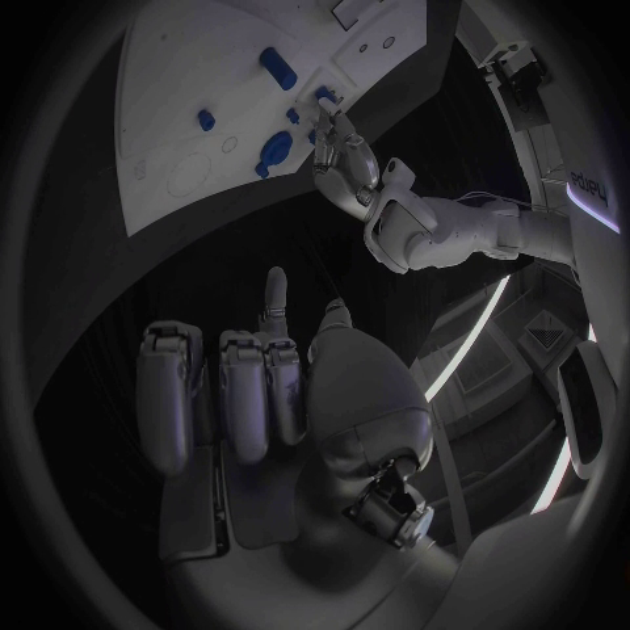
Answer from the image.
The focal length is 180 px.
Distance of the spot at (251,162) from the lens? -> 24.3 centimeters
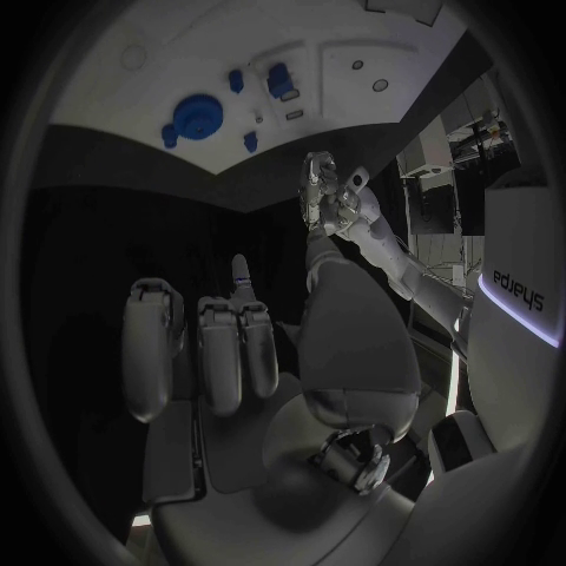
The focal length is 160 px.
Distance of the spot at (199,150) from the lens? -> 20.4 centimeters
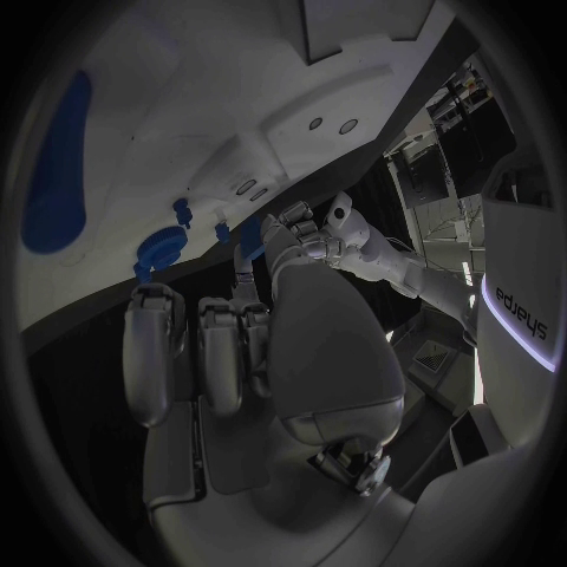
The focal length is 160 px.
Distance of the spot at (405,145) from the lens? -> 93.2 centimeters
